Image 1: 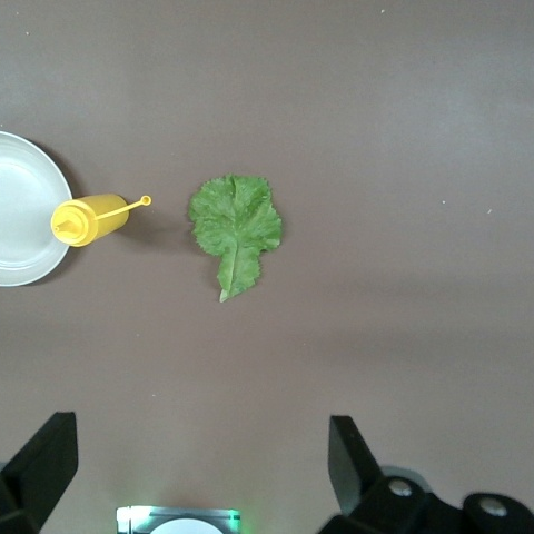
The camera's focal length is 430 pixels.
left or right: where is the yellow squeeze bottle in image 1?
left
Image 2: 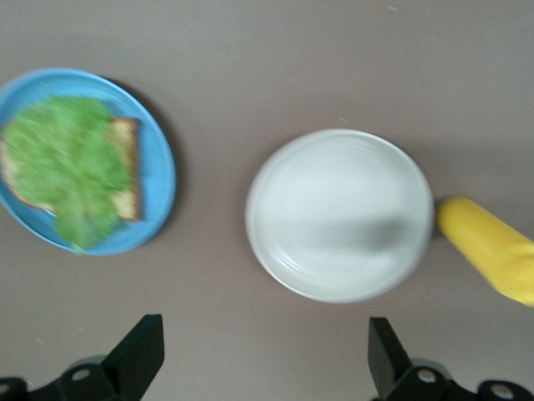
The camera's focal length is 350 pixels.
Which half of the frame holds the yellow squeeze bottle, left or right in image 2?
right
